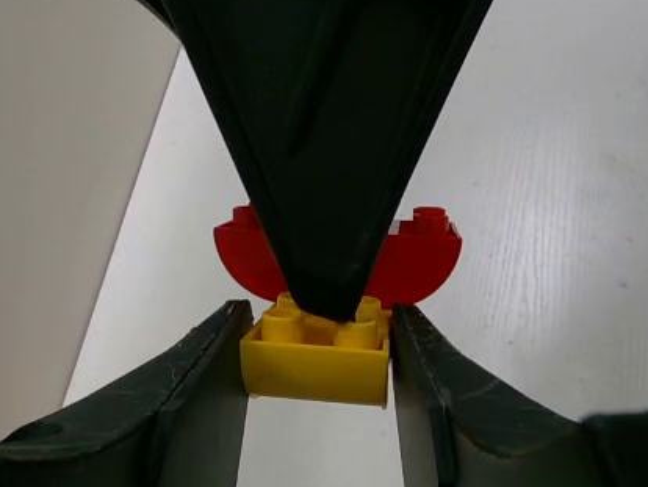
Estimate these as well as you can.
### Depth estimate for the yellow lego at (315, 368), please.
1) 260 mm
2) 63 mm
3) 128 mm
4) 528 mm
3

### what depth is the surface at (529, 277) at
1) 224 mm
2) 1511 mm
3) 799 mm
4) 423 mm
4

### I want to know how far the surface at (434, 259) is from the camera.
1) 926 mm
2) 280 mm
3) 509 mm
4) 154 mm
4

